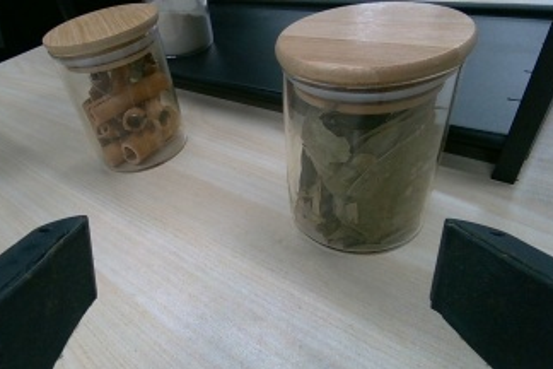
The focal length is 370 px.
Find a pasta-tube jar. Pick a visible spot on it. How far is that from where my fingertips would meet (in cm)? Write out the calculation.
Where the fingertips would meet: at (256, 227), depth ≈ 11.2 cm
Pasta-tube jar: at (120, 89), depth ≈ 20.8 cm
Ahead = object depth − fingertip depth = 20.8 − 11.2 = 9.6 cm
Right of the fingertips ≈ -6.9 cm
Down from the fingertips ≈ -7.2 cm
Distance = √(ahead² + right² + down²) = √(9.6² + (-6.9)² + (-7.2)²) = 13.8 cm
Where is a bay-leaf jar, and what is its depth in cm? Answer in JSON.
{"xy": [367, 128], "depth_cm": 12.2}
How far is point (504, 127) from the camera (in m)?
0.18
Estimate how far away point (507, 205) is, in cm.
16.8
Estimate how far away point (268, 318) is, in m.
0.15
